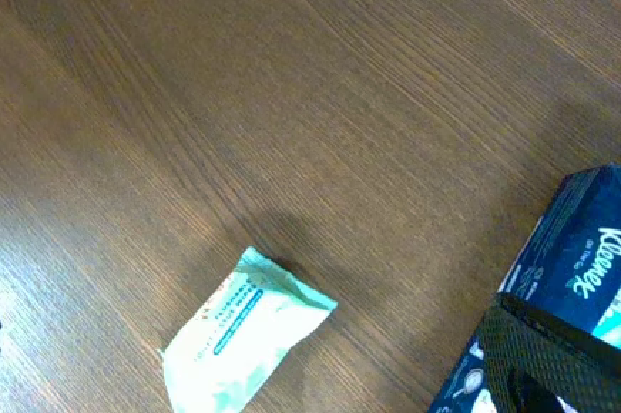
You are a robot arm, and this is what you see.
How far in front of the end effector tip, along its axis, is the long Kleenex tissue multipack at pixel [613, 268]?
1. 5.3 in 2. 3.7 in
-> 1
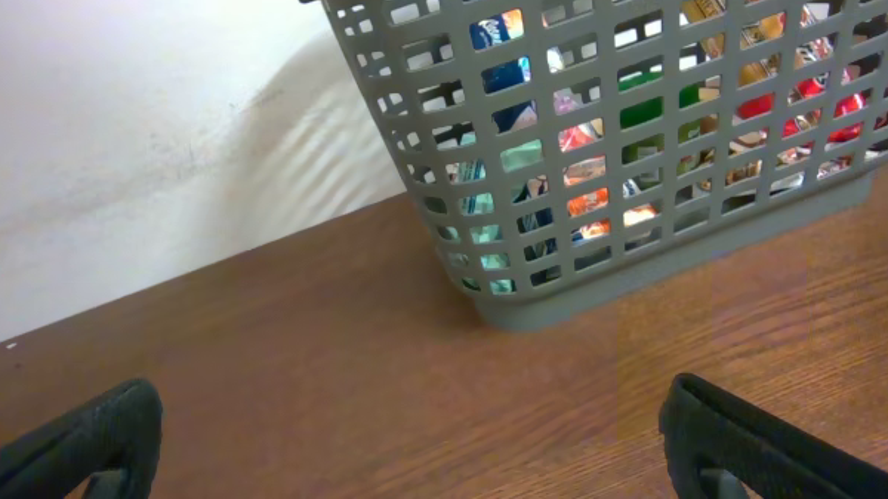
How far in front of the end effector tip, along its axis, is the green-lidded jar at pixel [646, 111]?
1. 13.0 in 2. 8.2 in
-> 2
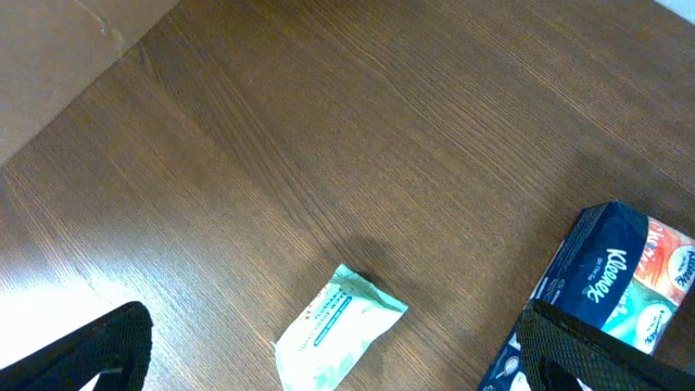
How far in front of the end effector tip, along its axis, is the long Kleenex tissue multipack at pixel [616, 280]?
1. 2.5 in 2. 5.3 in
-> 2
